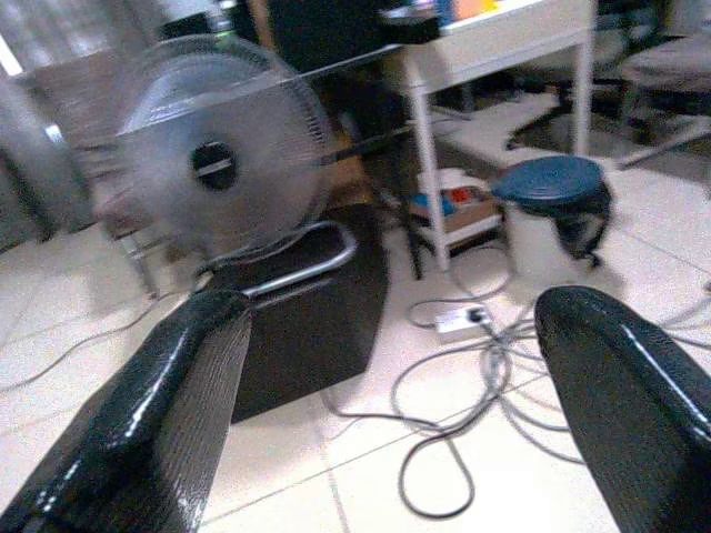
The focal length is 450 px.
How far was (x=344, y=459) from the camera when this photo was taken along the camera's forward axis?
0.934 meters

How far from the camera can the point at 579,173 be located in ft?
3.408

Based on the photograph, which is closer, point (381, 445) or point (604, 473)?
point (604, 473)

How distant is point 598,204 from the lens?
1010mm

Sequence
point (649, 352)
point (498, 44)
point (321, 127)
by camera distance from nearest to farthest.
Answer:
point (649, 352) → point (321, 127) → point (498, 44)

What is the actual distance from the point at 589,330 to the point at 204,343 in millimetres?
67

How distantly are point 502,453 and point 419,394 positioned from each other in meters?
0.217

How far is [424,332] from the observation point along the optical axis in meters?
1.159

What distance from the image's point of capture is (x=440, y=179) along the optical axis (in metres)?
1.368

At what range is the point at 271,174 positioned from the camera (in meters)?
0.872

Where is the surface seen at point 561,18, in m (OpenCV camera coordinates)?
(0.476, -0.585, 1.062)

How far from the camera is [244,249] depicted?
3.141 feet

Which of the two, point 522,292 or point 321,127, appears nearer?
point 321,127

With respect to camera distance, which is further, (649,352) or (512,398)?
(512,398)

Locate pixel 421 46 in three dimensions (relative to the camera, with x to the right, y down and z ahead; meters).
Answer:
(0.140, -0.498, 1.018)

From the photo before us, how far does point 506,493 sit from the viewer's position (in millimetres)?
806

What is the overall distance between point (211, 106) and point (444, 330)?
714 millimetres

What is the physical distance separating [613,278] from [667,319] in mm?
170

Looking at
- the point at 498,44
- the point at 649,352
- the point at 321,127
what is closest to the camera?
the point at 649,352

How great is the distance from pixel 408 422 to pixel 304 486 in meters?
0.247

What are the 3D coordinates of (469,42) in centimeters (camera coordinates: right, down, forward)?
(25.2, -51.5, 103.7)

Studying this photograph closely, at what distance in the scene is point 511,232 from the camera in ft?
3.838

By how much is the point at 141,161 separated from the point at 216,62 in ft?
0.754
